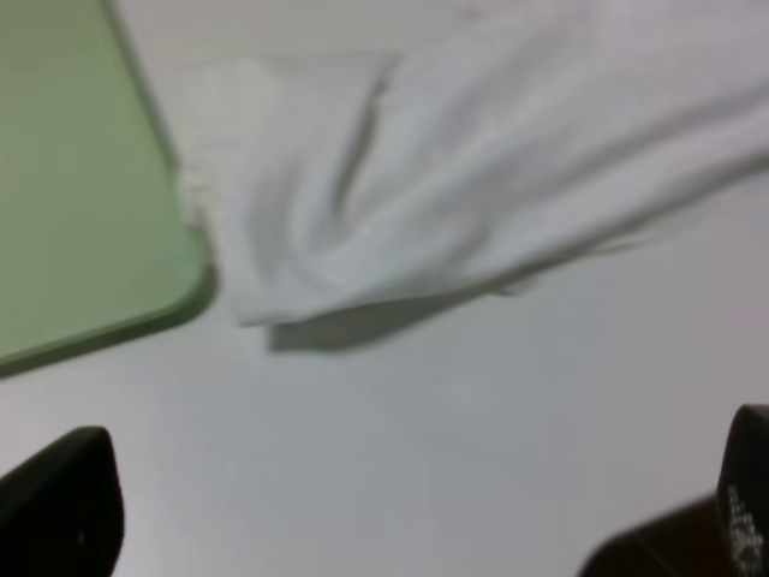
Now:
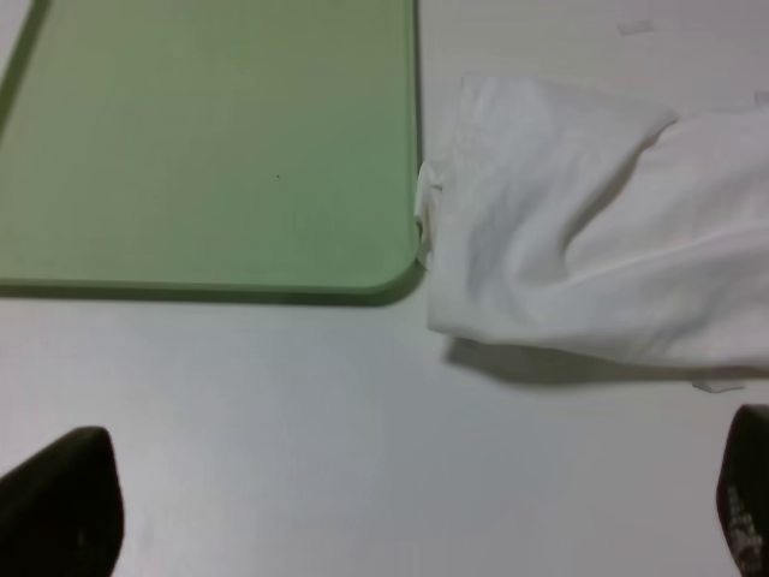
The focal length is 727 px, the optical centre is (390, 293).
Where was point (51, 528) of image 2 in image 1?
on the gripper
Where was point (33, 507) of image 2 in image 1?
on the gripper
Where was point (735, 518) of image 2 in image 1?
on the gripper
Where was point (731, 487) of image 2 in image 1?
on the gripper
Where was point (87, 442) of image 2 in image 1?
on the gripper
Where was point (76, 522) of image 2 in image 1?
on the gripper
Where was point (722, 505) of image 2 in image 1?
on the gripper
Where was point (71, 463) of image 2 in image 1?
on the gripper
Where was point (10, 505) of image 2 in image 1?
on the gripper
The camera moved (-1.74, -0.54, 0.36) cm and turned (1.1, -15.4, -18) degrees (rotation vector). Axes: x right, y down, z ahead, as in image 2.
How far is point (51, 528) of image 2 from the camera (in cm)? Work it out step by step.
Match in image 1: it moves with the camera, so can't triangulate
Estimated depth ≈ 10.3 cm
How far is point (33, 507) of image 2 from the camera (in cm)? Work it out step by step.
Match in image 1: it moves with the camera, so can't triangulate
Estimated depth ≈ 9.8 cm
